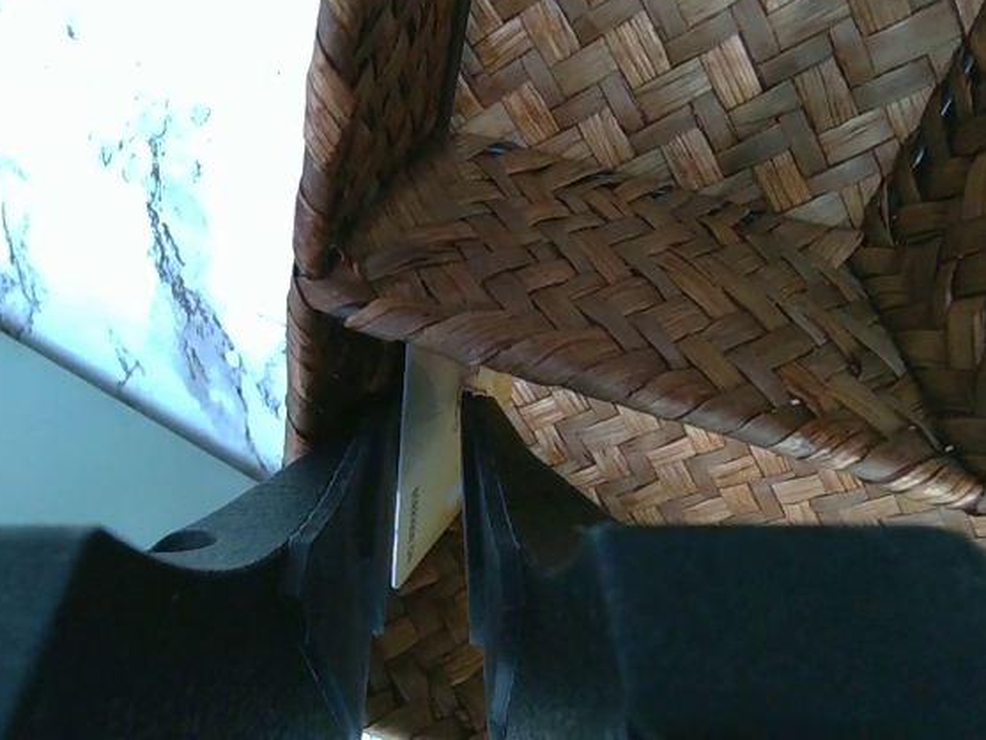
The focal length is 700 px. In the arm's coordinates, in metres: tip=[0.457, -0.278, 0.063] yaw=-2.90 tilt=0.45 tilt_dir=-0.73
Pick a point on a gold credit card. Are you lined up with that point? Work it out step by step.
Gold credit card: pixel (429, 491)
Where the gripper would land: (429, 411)
Gap right in the image ≈ 0.001 m
Gap up in the image ≈ -0.018 m
Image right, in the arm's axes = (cos(yaw), sin(yaw)) = (cos(-2.90), sin(-2.90)) = (-0.971, -0.239)
Image up, in the arm's axes = (-sin(yaw), cos(yaw)) = (0.239, -0.971)
Move = gap right * image right + gap up * image up = 0.001 * (-0.971, -0.239) + (-0.018) * (0.239, -0.971) = (-0.005, 0.017) m
Goal = tip + move = (0.457, -0.278) + (-0.005, 0.017) = (0.452, -0.261) m
Length of the move = sqrt((-0.005)^2 + 0.017^2) = 0.018 m
Lined up (within 0.02 m)? 0.018 < 0.02, so yes
